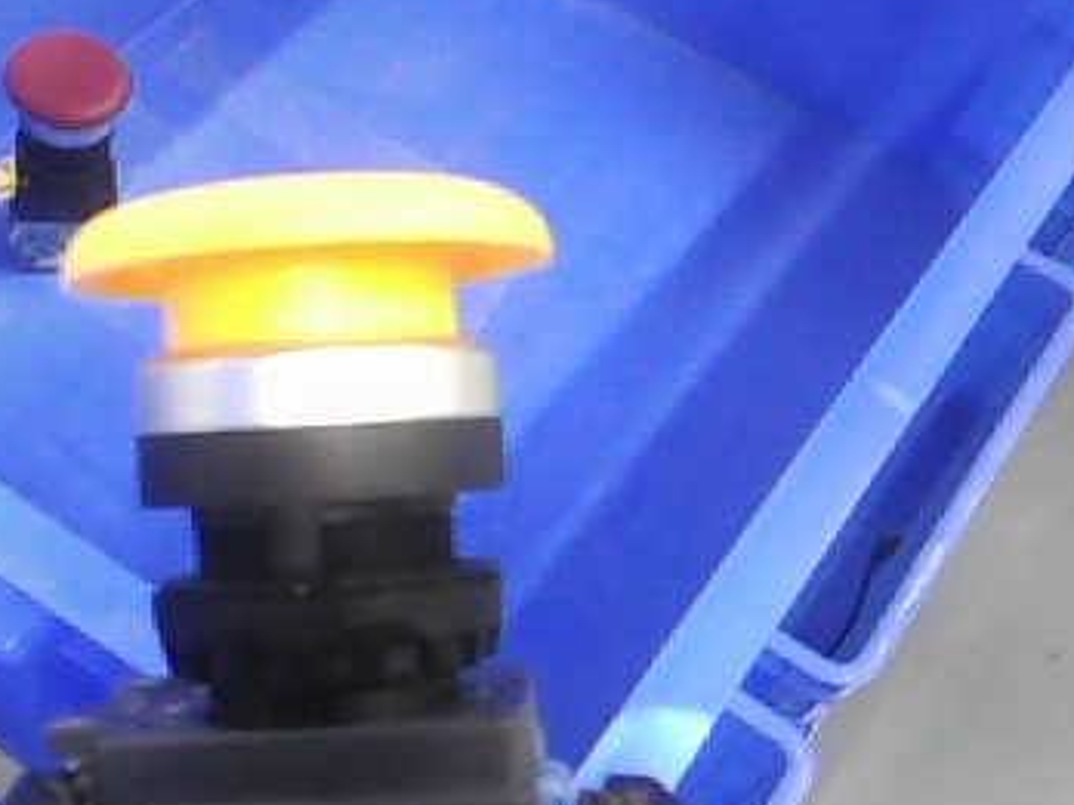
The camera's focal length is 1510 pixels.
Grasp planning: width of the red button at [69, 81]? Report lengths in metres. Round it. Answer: about 0.04 metres
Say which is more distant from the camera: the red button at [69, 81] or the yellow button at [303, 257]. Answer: the red button
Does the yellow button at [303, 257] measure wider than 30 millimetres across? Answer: no
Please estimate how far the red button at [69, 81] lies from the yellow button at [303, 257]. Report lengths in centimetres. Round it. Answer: about 38 centimetres
